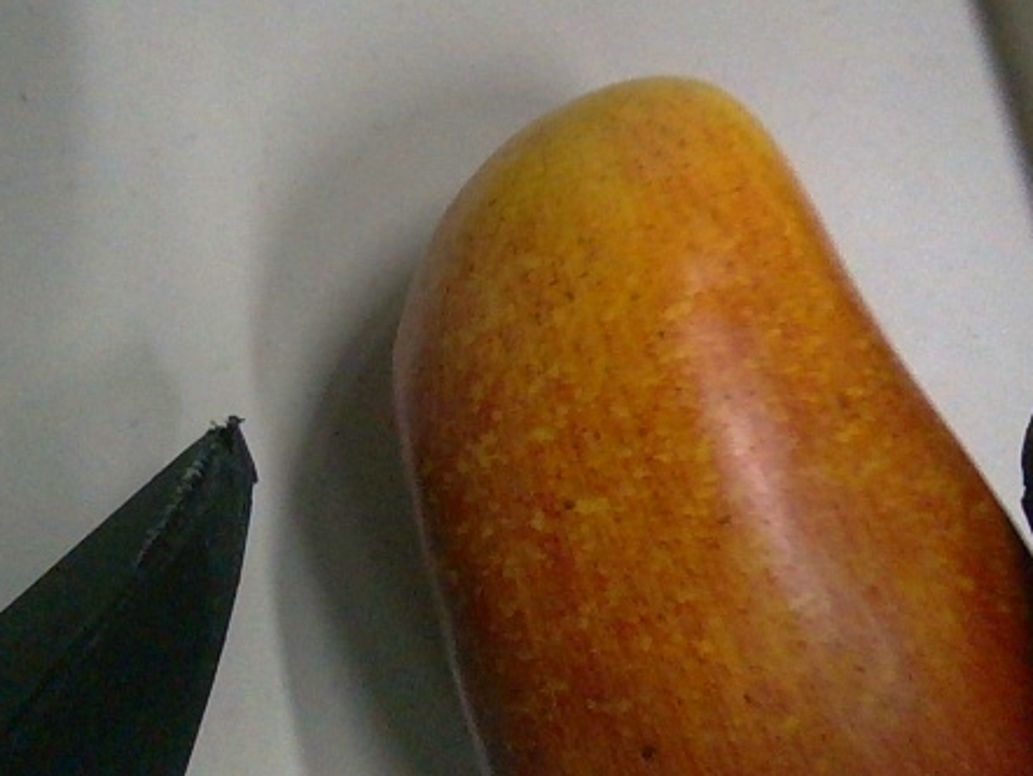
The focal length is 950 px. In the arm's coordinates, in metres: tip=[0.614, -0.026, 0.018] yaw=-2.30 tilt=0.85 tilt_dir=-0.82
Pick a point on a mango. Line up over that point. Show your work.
Mango: pixel (713, 468)
Going straight down, the gripper lands at: (631, 464)
Gap right in the image ≈ 0.003 m
Gap up in the image ≈ -0.003 m
Image right, in the arm's axes = (cos(yaw), sin(yaw)) = (cos(-2.30), sin(-2.30)) = (-0.666, -0.746)
Image up, in the arm's axes = (-sin(yaw), cos(yaw)) = (0.746, -0.666)
Move = gap right × image right + gap up × image up = 0.003 × (-0.666, -0.746) + (-0.003) × (0.746, -0.666) = (-0.004, 0.000) m
New position = tip + move = (0.614, -0.026) + (-0.004, 0.000) = (0.610, -0.026) m
Distance to move = √((-0.004)² + 0.000²) = 0.004 m
Already lined up (within 0.02 m)? 0.004 < 0.02, so yes
